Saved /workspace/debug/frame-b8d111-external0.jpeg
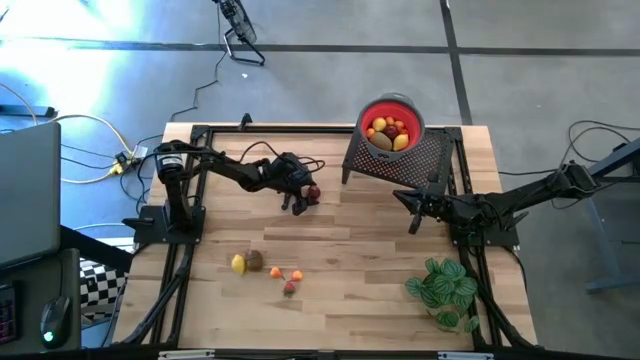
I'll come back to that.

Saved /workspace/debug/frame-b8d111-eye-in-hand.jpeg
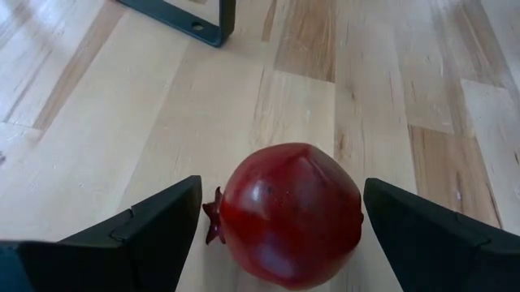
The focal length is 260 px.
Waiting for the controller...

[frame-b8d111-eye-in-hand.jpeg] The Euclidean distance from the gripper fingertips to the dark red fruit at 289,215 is 35 millimeters.
